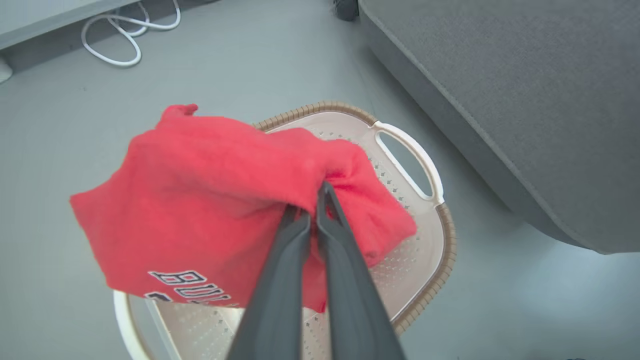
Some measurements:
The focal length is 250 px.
**Which object, the basket at (320, 105) or point (125, 111), has more distance to the camera?
1: the basket at (320, 105) 2: point (125, 111)**
2

**Does the gap between the lens and point (330, 129) exceed 40 cm?
1: Yes 2: No**
2

**How much more remote from the camera is point (304, 87) than point (56, 310)?
1: 55.9 cm 2: 32.4 cm 3: 96.4 cm 4: 18.7 cm**
4

